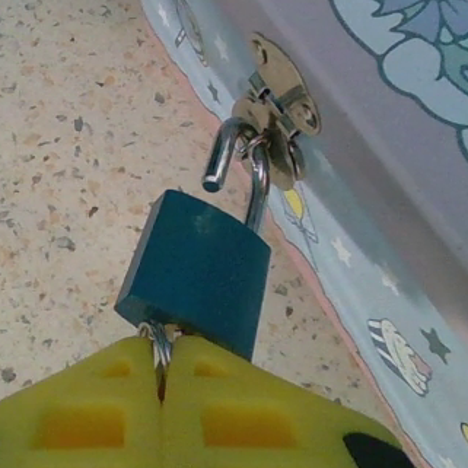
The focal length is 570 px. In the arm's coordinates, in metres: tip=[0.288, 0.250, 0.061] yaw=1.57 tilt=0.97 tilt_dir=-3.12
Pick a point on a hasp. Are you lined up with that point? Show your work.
Hasp: pixel (277, 95)
Where the gripper would land if lowered straight down: (170, 407)
Gap right in the image ≈ 0.022 m
Gap up in the image ≈ 0.048 m
Image right, in the arm's axes = (cos(yaw), sin(yaw)) = (cos(1.57), sin(1.57)) = (0.001, 1.000)
Image up, in the arm's axes = (-sin(yaw), cos(yaw)) = (-1.000, 0.001)
Move = gap right × image right + gap up × image up = 0.022 × (0.001, 1.000) + 0.048 × (-1.000, 0.001) = (-0.048, 0.022) m
New position = tip + move = (0.288, 0.250) + (-0.048, 0.022) = (0.240, 0.272) m
Distance to move = √((-0.048)² + 0.022²) = 0.053 m
Lined up (within 0.02 m)? 0.053 ≥ 0.02, so no
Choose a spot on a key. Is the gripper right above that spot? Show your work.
Key: pixel (156, 344)
Where the gripper would land if lowered straight down: (170, 407)
Gap right in the image ≈ -0.001 m
Gap up in the image ≈ 0.003 m
Image right, in the arm's axes = (cos(yaw), sin(yaw)) = (cos(1.57), sin(1.57)) = (0.001, 1.000)
Image up, in the arm's axes = (-sin(yaw), cos(yaw)) = (-1.000, 0.001)
Move = gap right × image right + gap up × image up = -0.001 × (0.001, 1.000) + 0.003 × (-1.000, 0.001) = (-0.003, -0.001) m
New position = tip + move = (0.288, 0.250) + (-0.003, -0.001) = (0.285, 0.249) m
Distance to move = √((-0.003)² + (-0.001)²) = 0.003 m
Lined up (within 0.02 m)? 0.003 < 0.02, so yes
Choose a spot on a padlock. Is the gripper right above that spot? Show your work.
Padlock: pixel (194, 268)
Where the gripper would land if lowered straight down: (170, 407)
Gap right in the image ≈ 0.005 m
Gap up in the image ≈ 0.016 m
Image right, in the arm's axes = (cos(yaw), sin(yaw)) = (cos(1.57), sin(1.57)) = (0.001, 1.000)
Image up, in the arm's axes = (-sin(yaw), cos(yaw)) = (-1.000, 0.001)
Move = gap right × image right + gap up × image up = 0.005 × (0.001, 1.000) + 0.016 × (-1.000, 0.001) = (-0.016, 0.005) m
New position = tip + move = (0.288, 0.250) + (-0.016, 0.005) = (0.272, 0.255) m
Distance to move = √((-0.016)² + 0.005²) = 0.017 m
Lined up (within 0.02 m)? 0.017 < 0.02, so yes
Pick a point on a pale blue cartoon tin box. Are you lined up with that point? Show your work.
Pale blue cartoon tin box: pixel (445, 25)
Where the gripper would land if lowered straight down: (170, 407)
Gap right in the image ≈ 0.048 m
Gap up in the image ≈ 0.050 m
Image right, in the arm's axes = (cos(yaw), sin(yaw)) = (cos(1.57), sin(1.57)) = (0.001, 1.000)
Image up, in the arm's axes = (-sin(yaw), cos(yaw)) = (-1.000, 0.001)
Move = gap right × image right + gap up × image up = 0.048 × (0.001, 1.000) + 0.050 × (-1.000, 0.001) = (-0.050, 0.048) m
New position = tip + move = (0.288, 0.250) + (-0.050, 0.048) = (0.238, 0.298) m
Distance to move = √((-0.050)² + 0.048²) = 0.069 m
Lined up (within 0.02 m)? 0.069 ≥ 0.02, so no
